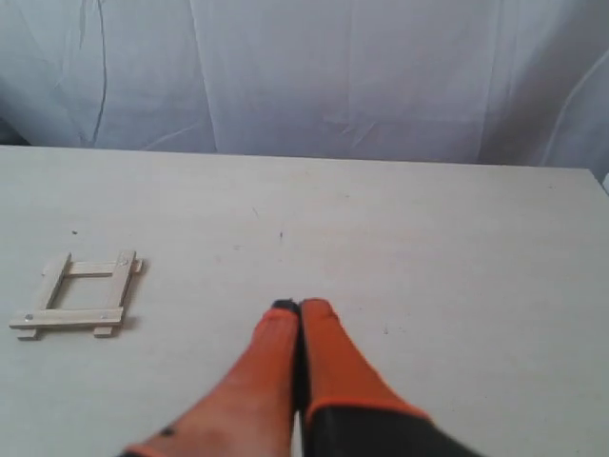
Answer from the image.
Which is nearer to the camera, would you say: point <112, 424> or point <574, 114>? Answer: Point <112, 424>
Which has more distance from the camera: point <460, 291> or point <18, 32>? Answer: Point <18, 32>
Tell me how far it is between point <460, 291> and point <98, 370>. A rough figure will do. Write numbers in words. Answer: Thirty-eight centimetres
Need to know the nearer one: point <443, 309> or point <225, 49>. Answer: Point <443, 309>
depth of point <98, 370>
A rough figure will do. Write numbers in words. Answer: Forty-five centimetres
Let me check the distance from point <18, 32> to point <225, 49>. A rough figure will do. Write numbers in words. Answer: Thirty-four centimetres
